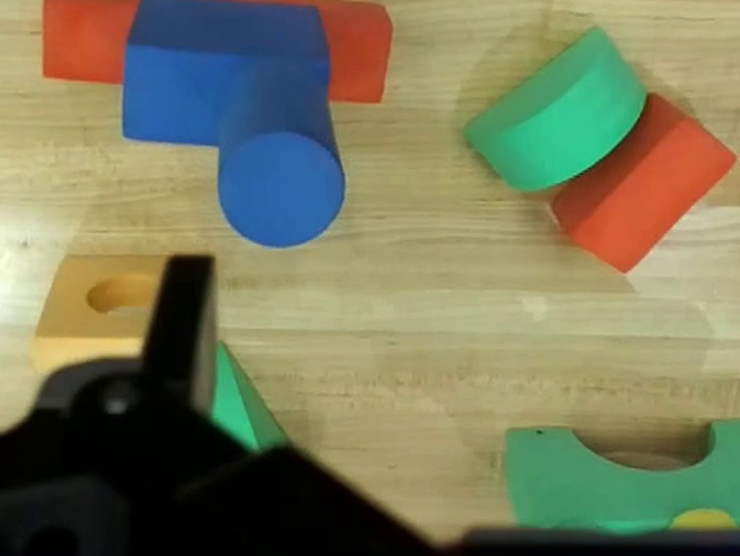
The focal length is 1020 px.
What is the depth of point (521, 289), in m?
0.534
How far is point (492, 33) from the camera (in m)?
0.476
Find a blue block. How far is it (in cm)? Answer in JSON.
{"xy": [171, 88], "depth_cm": 36.4}
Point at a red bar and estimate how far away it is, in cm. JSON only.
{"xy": [86, 32], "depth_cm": 42.3}
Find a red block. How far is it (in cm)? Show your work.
Pixel: (646, 187)
Edges: (576, 246), (698, 122)
Apparent span = √((698 - 576)² + (246 - 122)²) = 174 px
Physical span ≈ 7.8 cm
Distance from the camera = focal length × physical span / apparent span = 1020 × 7.8 / 174 = 45.7 cm
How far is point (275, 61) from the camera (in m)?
0.353
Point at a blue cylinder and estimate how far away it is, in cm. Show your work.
Pixel: (279, 187)
Edges: (219, 154), (337, 154)
Apparent span = 337 - 219 = 118 px
Physical span ≈ 3.4 cm
Distance from the camera = focal length × physical span / apparent span = 1020 × 3.4 / 118 = 29.4 cm
